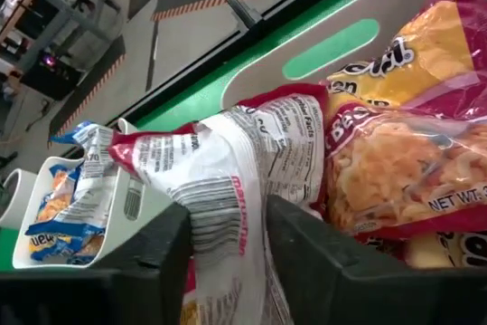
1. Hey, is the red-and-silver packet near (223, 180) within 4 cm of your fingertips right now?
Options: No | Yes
Yes
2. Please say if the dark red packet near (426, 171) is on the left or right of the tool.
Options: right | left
right
